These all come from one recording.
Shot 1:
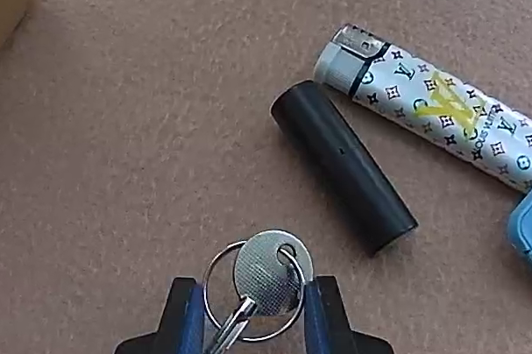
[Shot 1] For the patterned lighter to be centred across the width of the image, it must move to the left.
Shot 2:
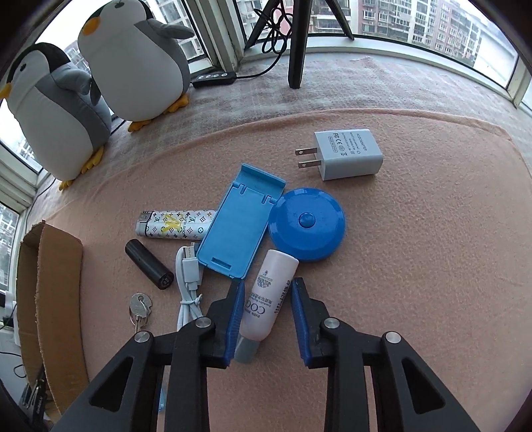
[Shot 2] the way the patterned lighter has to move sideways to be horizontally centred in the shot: right.
